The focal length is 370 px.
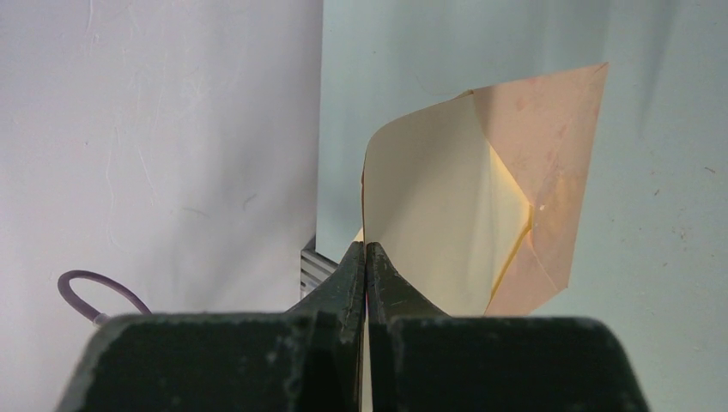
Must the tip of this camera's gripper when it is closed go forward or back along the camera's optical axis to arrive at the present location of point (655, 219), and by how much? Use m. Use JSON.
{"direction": "forward", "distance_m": 0.166}

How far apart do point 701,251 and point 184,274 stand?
2.232 feet

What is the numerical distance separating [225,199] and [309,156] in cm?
18.6

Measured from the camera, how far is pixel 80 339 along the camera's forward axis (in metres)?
0.549

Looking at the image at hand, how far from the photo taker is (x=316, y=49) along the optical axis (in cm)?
70.4

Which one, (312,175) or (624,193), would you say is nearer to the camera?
(624,193)

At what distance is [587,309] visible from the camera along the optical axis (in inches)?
14.39

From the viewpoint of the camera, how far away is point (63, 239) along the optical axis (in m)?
0.511

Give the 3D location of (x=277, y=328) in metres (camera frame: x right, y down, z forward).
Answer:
(-0.008, 0.011, 0.034)

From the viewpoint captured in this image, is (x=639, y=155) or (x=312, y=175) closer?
(x=639, y=155)

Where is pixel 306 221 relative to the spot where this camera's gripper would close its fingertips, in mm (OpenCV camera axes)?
(-127, 12, 626)

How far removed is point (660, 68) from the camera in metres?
0.302

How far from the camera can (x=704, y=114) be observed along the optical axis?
11.21 inches

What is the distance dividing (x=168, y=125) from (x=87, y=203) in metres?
0.160

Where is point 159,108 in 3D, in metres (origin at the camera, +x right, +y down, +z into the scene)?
(-0.315, -0.151, 0.556)

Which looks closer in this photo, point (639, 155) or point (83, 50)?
point (639, 155)

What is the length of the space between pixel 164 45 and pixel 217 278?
0.393 metres

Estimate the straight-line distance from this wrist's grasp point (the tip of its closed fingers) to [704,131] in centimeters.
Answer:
30.7

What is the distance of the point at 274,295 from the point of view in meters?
0.761

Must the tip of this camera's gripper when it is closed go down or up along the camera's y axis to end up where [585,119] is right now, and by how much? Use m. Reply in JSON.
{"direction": "up", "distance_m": 0.100}

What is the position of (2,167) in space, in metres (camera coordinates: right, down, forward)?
(-0.455, -0.050, 0.457)

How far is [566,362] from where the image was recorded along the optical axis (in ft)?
0.104

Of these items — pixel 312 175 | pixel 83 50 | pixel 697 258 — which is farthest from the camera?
pixel 312 175

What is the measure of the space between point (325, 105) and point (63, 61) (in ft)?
1.228

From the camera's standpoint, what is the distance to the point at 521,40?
1.267 ft

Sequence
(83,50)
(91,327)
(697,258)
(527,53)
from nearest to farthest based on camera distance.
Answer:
1. (697,258)
2. (527,53)
3. (83,50)
4. (91,327)
